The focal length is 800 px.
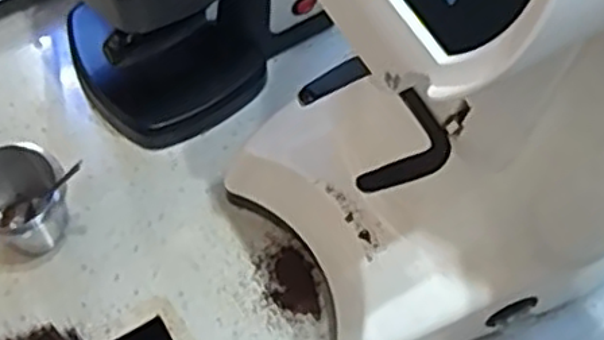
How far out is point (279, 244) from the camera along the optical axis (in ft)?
1.841

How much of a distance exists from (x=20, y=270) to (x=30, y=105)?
13.0cm

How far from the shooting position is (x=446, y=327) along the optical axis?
1.564 ft

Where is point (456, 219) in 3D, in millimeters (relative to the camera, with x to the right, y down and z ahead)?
(88, 28, 471)

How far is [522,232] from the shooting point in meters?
0.454

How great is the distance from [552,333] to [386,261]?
0.475 feet

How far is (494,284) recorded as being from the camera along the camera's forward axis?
0.469 meters

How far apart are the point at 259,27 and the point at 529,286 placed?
26.2 cm

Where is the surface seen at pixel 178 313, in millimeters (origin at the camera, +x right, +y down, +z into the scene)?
(-83, 96, 534)

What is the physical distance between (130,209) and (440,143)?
0.259m

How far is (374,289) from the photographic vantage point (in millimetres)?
479

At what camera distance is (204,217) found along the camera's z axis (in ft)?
1.845

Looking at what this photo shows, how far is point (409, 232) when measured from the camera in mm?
479

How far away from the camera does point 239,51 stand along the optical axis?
0.597 m

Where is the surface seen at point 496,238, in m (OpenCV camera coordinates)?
(0.110, 0.039, 0.465)

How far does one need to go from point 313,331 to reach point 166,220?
126 mm

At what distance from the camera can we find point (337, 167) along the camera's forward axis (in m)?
0.501
